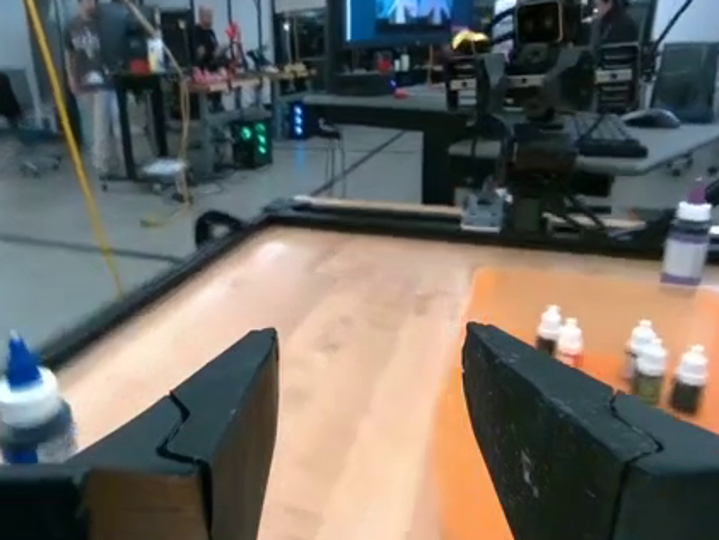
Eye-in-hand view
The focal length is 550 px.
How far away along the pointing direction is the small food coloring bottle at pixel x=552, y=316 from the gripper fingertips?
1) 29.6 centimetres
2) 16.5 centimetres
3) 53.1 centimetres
1
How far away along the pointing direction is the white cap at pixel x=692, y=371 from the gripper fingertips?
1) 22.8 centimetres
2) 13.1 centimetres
1
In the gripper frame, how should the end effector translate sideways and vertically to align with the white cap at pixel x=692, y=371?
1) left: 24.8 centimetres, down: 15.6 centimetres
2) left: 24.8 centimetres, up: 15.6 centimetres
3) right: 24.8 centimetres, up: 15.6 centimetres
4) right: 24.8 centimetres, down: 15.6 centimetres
4
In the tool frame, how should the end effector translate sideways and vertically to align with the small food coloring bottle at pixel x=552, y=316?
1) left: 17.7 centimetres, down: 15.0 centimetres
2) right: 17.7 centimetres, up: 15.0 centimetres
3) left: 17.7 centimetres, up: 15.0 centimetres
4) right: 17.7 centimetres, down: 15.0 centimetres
4
